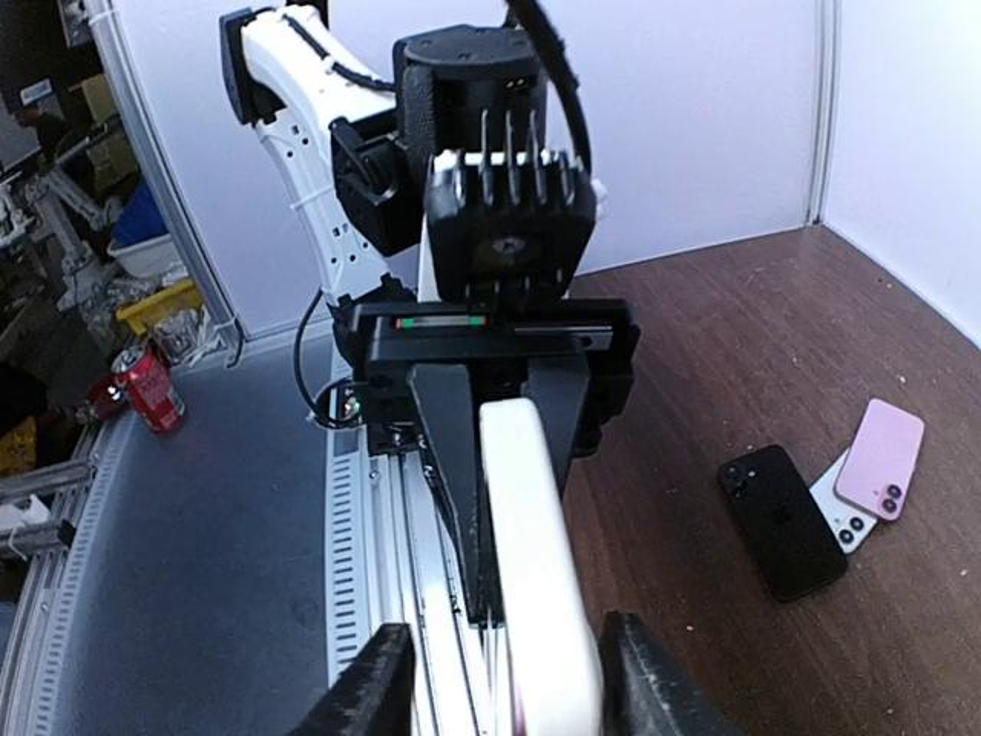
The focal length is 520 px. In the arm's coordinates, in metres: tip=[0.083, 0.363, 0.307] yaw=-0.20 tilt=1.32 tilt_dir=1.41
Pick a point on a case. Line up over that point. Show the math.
Case: at (528, 581)
Going straight down, the gripper lands at: (506, 643)
Gap right in the picture ≈ 0.008 m
Gap up in the picture ≈ 0.001 m
Picture right, in the arm's axes = (cos(yaw), sin(yaw)) = (cos(-0.20), sin(-0.20)) = (0.980, -0.199)
Picture up, in the arm's axes = (-sin(yaw), cos(yaw)) = (0.199, 0.980)
Move = gap right * picture right + gap up * picture up = 0.008 * (0.980, -0.199) + 0.001 * (0.199, 0.980) = (0.008, -0.001) m
New position = tip + move = (0.083, 0.363) + (0.008, -0.001) = (0.091, 0.362) m
Distance to move = sqrt(0.008^2 + (-0.001)^2) = 0.008 m
Lined up already (within 0.02 m)? 0.008 < 0.02, so yes
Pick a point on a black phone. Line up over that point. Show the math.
Black phone: at (782, 522)
Going straight down, the gripper lands at: (506, 643)
Gap right in the picture ≈ 0.195 m
Gap up in the picture ≈ 0.178 m
Picture right, in the arm's axes = (cos(yaw), sin(yaw)) = (cos(-0.20), sin(-0.20)) = (0.980, -0.199)
Picture up, in the arm's axes = (-sin(yaw), cos(yaw)) = (0.199, 0.980)
Move = gap right * picture right + gap up * picture up = 0.195 * (0.980, -0.199) + 0.178 * (0.199, 0.980) = (0.227, 0.136) m
New position = tip + move = (0.083, 0.363) + (0.227, 0.136) = (0.310, 0.499) m
Distance to move = sqrt(0.227^2 + 0.136^2) = 0.265 m
Lined up already (within 0.02 m)? 0.265 >= 0.02, so no
